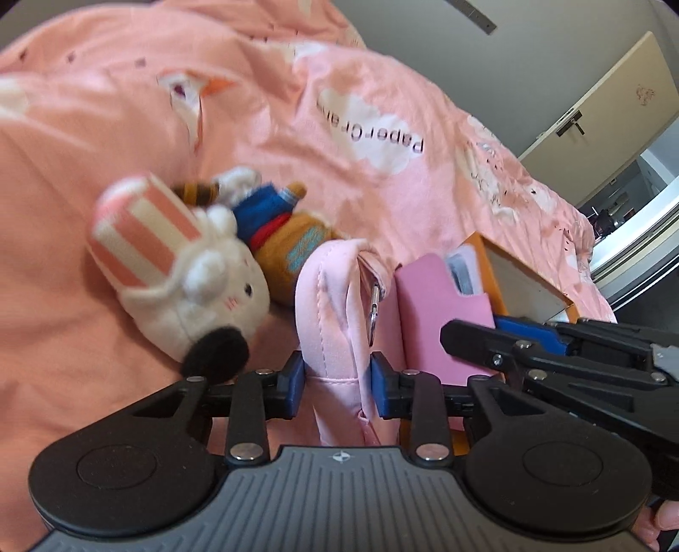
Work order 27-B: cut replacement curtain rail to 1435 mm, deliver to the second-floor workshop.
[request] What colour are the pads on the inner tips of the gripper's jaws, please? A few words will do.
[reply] Dark blue
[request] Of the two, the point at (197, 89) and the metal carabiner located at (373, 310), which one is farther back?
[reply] I'd go with the point at (197, 89).
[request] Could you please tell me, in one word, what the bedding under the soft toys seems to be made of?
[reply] Fabric
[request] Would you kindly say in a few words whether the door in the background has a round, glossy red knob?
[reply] No, it doesn't.
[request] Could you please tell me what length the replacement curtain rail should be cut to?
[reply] The replacement curtain rail should be cut to 1435 mm.
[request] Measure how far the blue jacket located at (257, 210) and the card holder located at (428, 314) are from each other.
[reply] It's about 126 mm.
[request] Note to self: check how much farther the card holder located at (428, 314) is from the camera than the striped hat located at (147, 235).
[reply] Roughly 62 mm.
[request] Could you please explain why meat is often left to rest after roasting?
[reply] Resting lets the juices settle back through the meat, so less is lost when it is carved.
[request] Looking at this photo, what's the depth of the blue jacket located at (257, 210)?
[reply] 202 mm.
